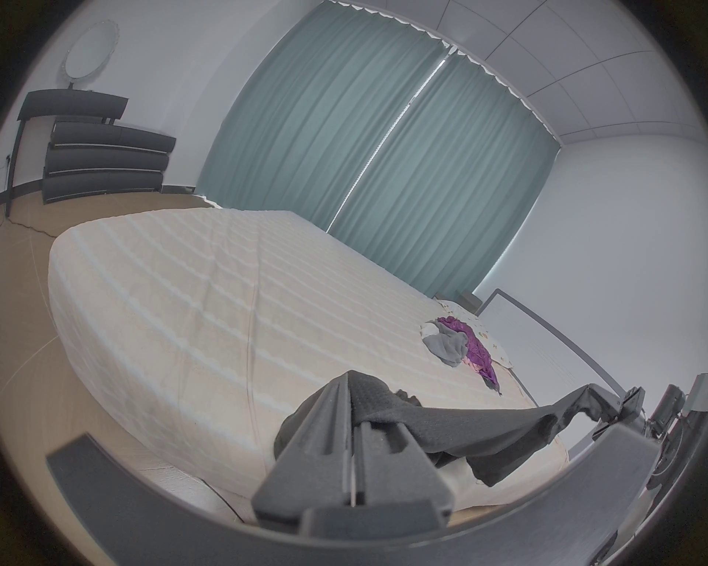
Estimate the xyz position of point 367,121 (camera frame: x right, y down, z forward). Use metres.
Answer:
(0.123, -1.463, 1.407)

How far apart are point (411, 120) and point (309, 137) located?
0.954 m

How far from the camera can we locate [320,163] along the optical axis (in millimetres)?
1568

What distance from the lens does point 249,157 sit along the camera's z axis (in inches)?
61.33

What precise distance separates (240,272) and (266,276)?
73 mm

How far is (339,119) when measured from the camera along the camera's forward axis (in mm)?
1414

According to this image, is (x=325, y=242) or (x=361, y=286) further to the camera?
(x=325, y=242)

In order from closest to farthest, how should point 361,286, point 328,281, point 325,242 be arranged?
point 328,281
point 361,286
point 325,242

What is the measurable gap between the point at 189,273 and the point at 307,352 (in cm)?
29.8

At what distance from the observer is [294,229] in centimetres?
104.7

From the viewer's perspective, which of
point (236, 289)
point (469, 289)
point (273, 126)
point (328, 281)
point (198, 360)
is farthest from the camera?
point (469, 289)

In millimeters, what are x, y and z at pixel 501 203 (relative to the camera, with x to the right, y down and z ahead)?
(1527, -816, 1575)

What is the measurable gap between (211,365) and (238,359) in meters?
0.044

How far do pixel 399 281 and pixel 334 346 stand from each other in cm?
116.8

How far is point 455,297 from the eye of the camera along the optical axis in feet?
6.497

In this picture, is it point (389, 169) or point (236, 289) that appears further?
point (389, 169)

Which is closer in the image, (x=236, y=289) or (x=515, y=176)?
(x=236, y=289)

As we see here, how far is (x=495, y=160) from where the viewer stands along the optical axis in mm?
1423

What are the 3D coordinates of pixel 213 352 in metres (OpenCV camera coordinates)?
(-0.212, 0.105, 0.239)

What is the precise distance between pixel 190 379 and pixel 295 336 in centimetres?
21.3

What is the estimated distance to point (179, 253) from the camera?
1.122ft

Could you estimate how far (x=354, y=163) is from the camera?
155.3cm

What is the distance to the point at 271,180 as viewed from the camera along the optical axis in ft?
5.371
